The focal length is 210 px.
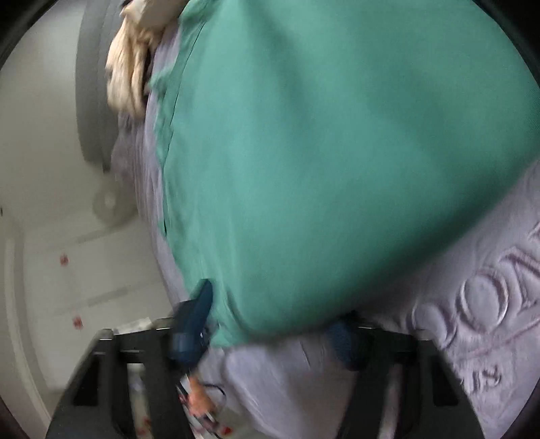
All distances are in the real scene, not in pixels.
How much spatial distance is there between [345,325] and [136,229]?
232.8 centimetres

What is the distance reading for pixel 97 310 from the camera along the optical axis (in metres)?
1.305

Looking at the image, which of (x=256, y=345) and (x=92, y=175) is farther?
(x=92, y=175)

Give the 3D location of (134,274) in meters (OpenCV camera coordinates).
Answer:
(-1.268, 0.441, 1.696)

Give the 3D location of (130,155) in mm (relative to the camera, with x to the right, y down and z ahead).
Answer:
(-868, -468, 1075)

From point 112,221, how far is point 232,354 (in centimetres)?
208.9

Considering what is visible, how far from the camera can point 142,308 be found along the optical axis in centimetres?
156.7

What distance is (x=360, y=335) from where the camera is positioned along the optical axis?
7.3 cm

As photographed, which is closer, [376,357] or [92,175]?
[376,357]

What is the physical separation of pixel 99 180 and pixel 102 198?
0.603 feet

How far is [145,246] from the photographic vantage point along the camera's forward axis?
1.900 metres

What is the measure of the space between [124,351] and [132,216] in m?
2.275

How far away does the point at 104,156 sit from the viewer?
122.5 centimetres

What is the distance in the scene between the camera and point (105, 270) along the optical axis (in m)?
1.543

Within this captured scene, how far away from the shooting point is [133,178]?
1195 millimetres

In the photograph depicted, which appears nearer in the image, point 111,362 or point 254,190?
point 111,362

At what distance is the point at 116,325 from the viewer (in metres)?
1.340

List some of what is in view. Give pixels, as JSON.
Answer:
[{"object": "grey headboard", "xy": [91, 101]}]
